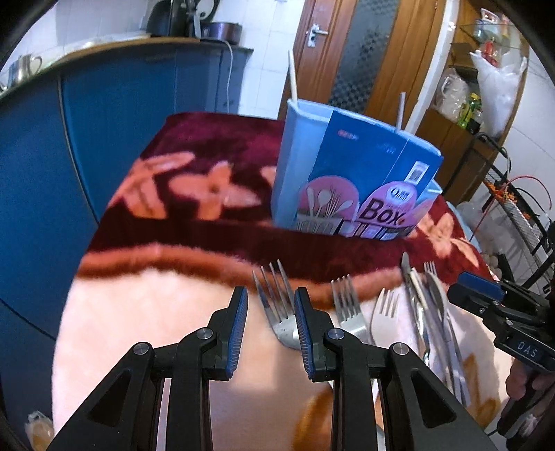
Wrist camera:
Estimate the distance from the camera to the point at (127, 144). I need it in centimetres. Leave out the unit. 50.6
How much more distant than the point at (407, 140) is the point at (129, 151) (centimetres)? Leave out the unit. 39.7
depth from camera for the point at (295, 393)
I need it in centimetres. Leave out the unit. 10.9
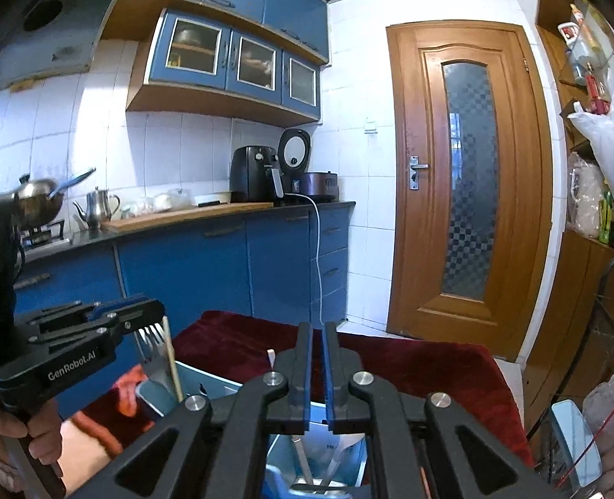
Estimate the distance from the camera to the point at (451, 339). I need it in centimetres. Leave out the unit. 120.2
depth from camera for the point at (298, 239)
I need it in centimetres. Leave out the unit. 113.1
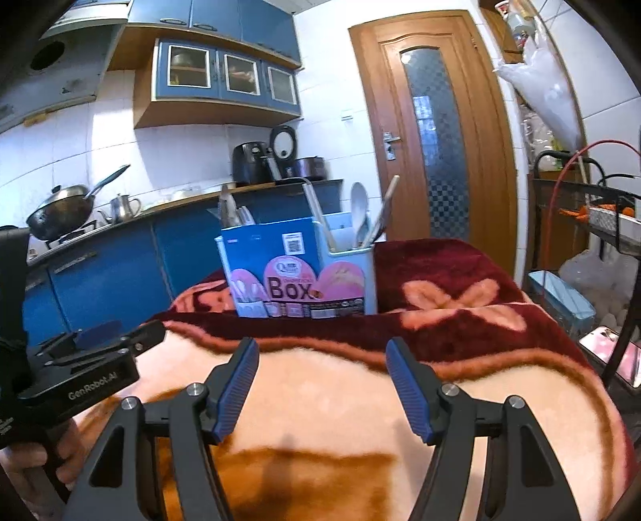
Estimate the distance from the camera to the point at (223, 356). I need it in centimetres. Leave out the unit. 23.1
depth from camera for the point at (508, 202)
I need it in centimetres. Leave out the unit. 104.4
